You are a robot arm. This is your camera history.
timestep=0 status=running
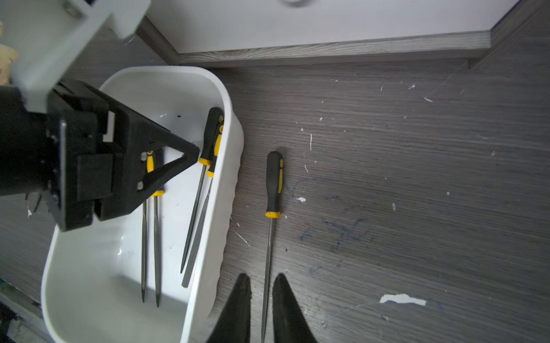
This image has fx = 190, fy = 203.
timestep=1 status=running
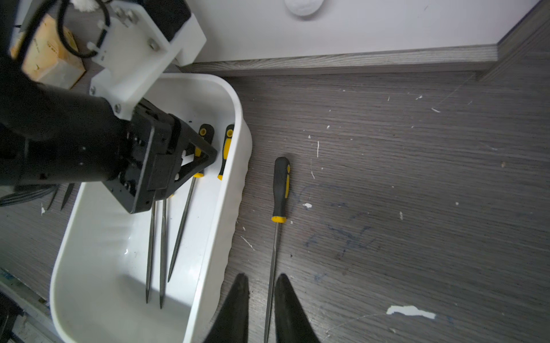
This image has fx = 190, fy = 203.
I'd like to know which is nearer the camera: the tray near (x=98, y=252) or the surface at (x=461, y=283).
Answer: the surface at (x=461, y=283)
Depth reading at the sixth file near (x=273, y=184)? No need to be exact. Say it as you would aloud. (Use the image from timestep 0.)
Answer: eighteen centimetres
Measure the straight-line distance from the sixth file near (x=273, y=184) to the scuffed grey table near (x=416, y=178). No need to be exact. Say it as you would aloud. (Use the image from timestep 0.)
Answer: twelve centimetres
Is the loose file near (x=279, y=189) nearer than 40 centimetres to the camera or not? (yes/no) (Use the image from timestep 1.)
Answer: yes
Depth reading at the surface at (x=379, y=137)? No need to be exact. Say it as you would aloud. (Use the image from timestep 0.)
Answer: eighteen centimetres
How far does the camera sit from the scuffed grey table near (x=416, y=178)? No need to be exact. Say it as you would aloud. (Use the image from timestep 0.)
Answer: sixteen centimetres
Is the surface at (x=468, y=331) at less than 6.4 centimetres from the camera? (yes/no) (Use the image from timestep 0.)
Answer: no
